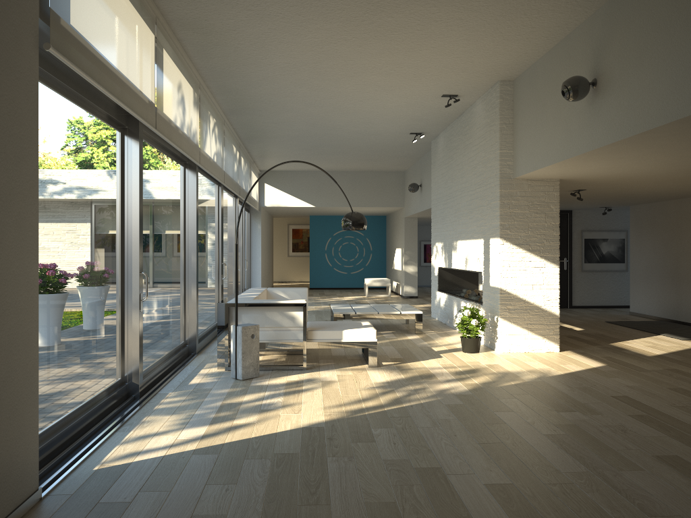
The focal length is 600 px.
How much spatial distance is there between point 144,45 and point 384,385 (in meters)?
3.27

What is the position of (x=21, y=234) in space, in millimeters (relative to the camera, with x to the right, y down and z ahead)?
(-1392, -73, 2575)

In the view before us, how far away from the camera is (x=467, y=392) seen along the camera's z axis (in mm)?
4829

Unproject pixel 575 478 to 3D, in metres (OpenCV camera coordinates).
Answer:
(1.15, 1.14, 2.99)

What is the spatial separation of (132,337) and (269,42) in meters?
2.88

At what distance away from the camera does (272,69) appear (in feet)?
20.6

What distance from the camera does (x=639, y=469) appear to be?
3.11 metres

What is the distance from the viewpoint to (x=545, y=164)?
5783 millimetres

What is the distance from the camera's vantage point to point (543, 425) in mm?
3895

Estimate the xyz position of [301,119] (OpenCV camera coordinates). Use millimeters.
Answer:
(-632, -1912, 8692)

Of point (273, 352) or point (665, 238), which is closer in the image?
point (273, 352)

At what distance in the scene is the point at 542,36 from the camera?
5.32 meters

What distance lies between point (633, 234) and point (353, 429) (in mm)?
8597

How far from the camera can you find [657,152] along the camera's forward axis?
4.95m

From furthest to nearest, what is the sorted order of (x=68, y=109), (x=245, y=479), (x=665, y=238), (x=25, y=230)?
(x=665, y=238) → (x=68, y=109) → (x=245, y=479) → (x=25, y=230)

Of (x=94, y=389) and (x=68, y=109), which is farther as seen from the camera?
(x=94, y=389)

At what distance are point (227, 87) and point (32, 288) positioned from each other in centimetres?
478

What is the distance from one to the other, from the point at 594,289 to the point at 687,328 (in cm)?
324

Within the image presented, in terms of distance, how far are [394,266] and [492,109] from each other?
9425mm

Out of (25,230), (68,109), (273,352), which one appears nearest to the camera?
(25,230)

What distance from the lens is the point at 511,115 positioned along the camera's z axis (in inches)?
264

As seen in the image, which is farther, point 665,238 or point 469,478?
point 665,238

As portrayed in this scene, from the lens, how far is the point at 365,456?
3.32 meters
